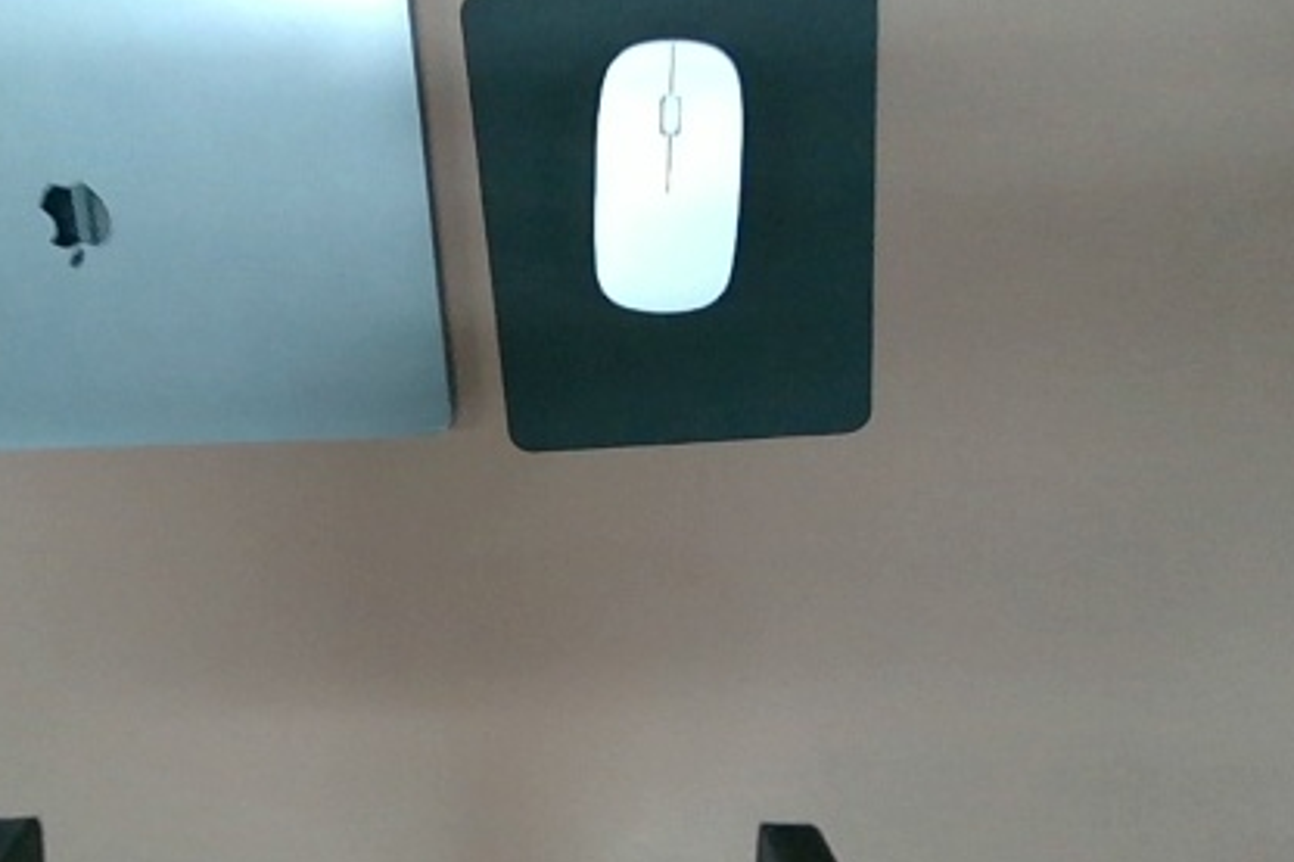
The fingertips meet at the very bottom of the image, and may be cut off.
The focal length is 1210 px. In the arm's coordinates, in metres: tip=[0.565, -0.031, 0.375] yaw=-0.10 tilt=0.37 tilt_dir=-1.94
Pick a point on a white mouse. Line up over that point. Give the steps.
White mouse: at (673, 126)
Spot straight below the gripper: (541, 157)
Offset right in the picture ≈ 0.054 m
Offset up in the picture ≈ 0.017 m
Picture right, in the arm's axes = (cos(yaw), sin(yaw)) = (cos(-0.10), sin(-0.10)) = (0.995, -0.100)
Picture up, in the arm's axes = (-sin(yaw), cos(yaw)) = (0.100, 0.995)
Move = offset right * picture right + offset up * picture up = 0.054 * (0.995, -0.100) + 0.017 * (0.100, 0.995) = (0.055, 0.012) m
New position = tip + move = (0.565, -0.031) + (0.055, 0.012) = (0.620, -0.019) m
Distance to move = sqrt(0.055^2 + 0.012^2) = 0.056 m
Lined up before the move (within 0.02 m)? 0.056 >= 0.02, so no
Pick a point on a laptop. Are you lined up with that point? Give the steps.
Laptop: at (101, 203)
Spot straight below the gripper: (541, 157)
Offset right in the picture ≈ -0.188 m
Offset up in the picture ≈ -0.017 m
Picture right, in the arm's axes = (cos(yaw), sin(yaw)) = (cos(-0.10), sin(-0.10)) = (0.995, -0.100)
Picture up, in the arm's axes = (-sin(yaw), cos(yaw)) = (0.100, 0.995)
Move = offset right * picture right + offset up * picture up = -0.188 * (0.995, -0.100) + (-0.017) * (0.100, 0.995) = (-0.189, 0.002) m
New position = tip + move = (0.565, -0.031) + (-0.189, 0.002) = (0.376, -0.029) m
Distance to move = sqrt((-0.189)^2 + 0.002^2) = 0.189 m
Lined up (within 0.02 m)? 0.189 >= 0.02, so no
